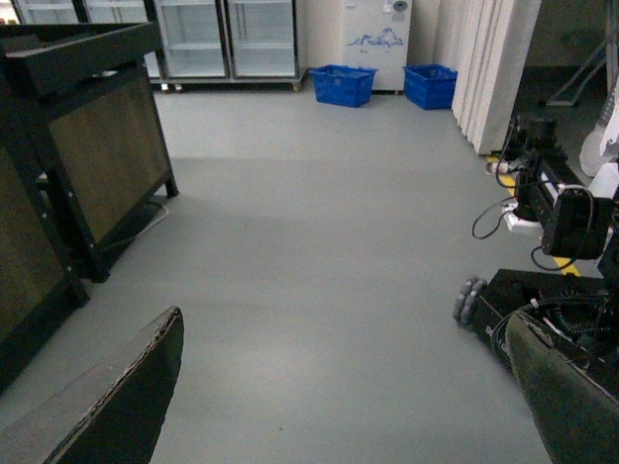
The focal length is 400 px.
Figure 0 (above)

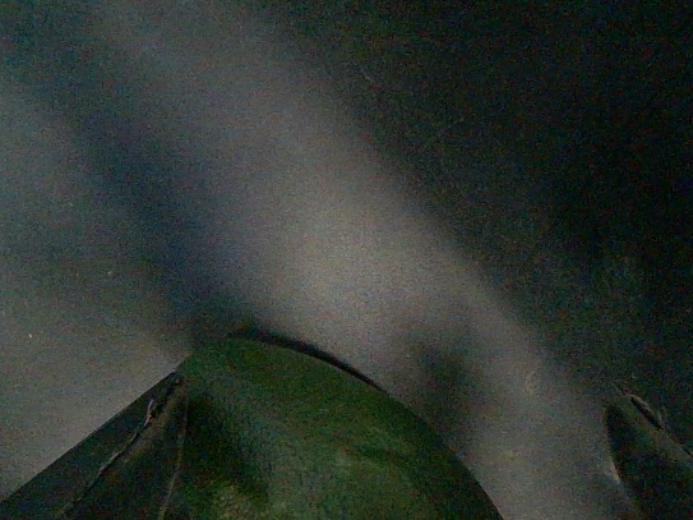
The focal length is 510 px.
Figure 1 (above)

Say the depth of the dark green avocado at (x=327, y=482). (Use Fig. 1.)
Approximately 83 millimeters.
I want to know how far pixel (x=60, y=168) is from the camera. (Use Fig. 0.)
Approximately 1046 millimeters.
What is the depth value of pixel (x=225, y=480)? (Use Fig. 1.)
Approximately 89 millimeters.
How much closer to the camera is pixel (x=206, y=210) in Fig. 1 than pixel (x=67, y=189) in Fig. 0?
954 millimeters.
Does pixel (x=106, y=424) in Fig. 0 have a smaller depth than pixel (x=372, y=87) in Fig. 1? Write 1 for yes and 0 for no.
1
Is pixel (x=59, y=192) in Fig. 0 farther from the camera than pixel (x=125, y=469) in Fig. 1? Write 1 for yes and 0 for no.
1
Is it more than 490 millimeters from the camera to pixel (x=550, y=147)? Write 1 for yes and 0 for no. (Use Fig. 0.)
1
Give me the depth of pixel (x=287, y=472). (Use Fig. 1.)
Approximately 85 millimeters.
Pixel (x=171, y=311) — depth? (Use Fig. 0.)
Approximately 96 millimeters.
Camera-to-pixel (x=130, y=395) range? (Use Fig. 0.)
Approximately 75 millimeters.
